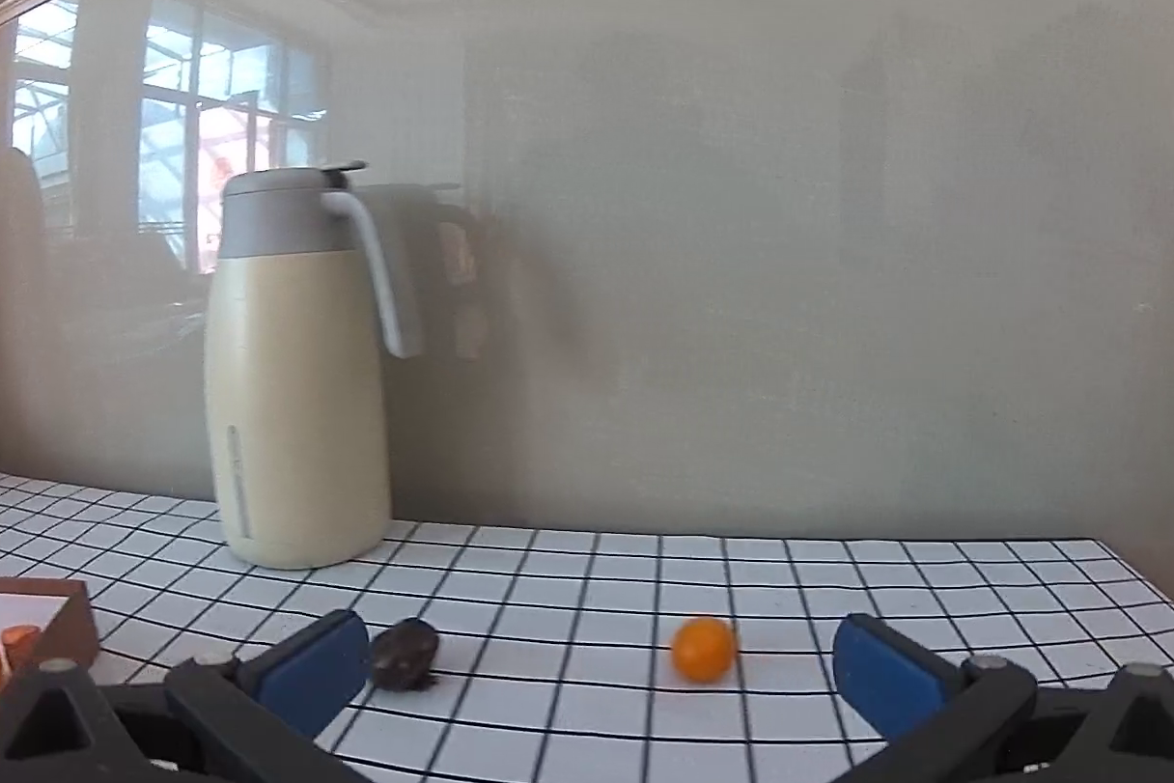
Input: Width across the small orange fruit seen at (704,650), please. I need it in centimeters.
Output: about 3.6 cm
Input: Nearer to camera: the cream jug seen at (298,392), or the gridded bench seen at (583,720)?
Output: the gridded bench
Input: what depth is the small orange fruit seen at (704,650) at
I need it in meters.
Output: about 0.349 m
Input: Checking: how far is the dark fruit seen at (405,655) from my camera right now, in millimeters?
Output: about 335 mm
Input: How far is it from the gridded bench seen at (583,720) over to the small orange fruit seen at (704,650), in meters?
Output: about 0.070 m
